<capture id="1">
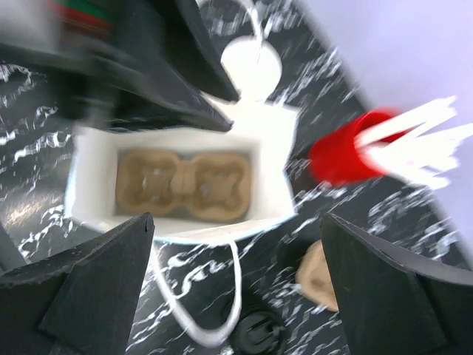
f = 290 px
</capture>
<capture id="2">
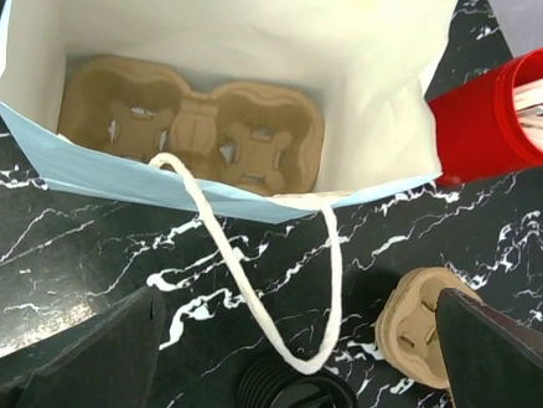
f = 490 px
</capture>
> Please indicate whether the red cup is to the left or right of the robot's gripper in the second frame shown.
right
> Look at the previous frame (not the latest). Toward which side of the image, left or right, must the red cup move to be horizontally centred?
left
